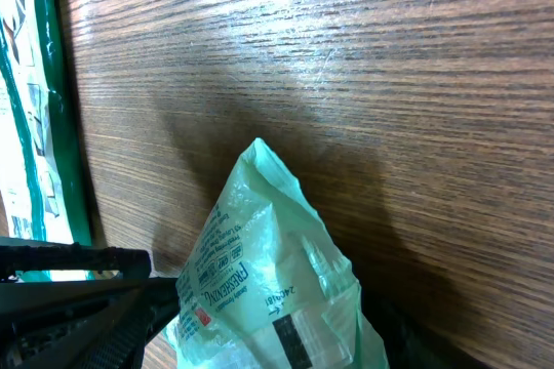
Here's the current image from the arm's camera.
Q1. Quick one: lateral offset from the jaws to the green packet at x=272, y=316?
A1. 0.4 centimeters right

